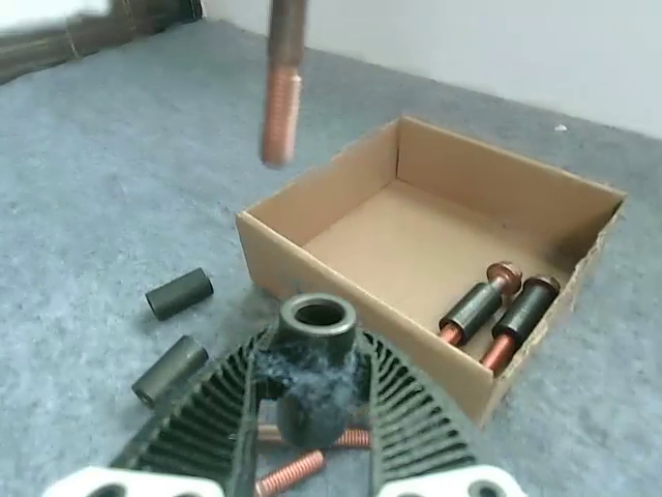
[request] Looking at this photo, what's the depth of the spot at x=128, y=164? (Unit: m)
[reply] 0.395m.
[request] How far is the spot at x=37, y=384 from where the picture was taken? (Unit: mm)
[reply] 236mm.
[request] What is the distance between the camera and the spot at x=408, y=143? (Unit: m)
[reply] 0.331m.
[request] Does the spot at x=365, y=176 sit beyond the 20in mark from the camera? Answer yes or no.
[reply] No.
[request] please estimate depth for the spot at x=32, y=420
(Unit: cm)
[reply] 22.1cm.
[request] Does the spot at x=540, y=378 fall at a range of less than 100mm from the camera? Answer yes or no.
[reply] No.
